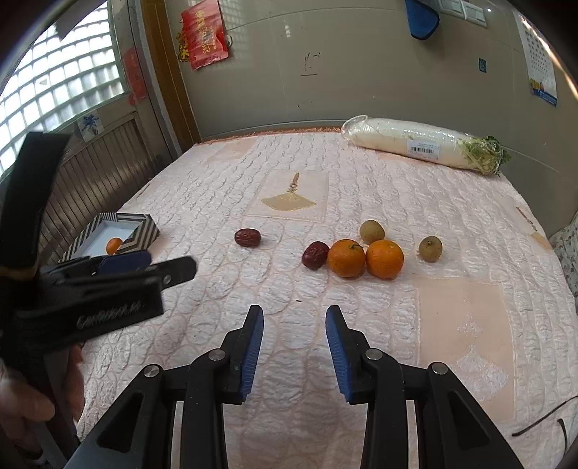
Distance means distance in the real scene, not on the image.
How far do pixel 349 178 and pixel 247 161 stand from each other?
0.22 m

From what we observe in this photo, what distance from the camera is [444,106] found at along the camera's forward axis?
0.44 meters

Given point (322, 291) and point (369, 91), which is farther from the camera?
point (369, 91)

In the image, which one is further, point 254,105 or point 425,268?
point 254,105

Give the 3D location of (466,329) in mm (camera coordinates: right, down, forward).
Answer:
(145, 60, 133)

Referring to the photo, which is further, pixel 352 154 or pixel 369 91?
pixel 369 91

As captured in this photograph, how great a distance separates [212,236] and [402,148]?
0.34 metres

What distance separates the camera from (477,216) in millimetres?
215

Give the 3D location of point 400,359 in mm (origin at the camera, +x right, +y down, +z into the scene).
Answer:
(79, 75, 133)

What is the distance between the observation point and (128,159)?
519 mm

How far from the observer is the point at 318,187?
1.009 feet

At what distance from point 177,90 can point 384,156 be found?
755 millimetres

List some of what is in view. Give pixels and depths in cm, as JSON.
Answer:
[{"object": "lone date", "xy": [247, 237], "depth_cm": 23.2}, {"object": "striped box", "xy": [143, 235], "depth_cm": 26.0}]

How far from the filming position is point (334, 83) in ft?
1.67

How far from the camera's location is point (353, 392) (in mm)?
66

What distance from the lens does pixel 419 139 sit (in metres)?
0.30

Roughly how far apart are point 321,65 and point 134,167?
0.66m

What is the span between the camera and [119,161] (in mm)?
486
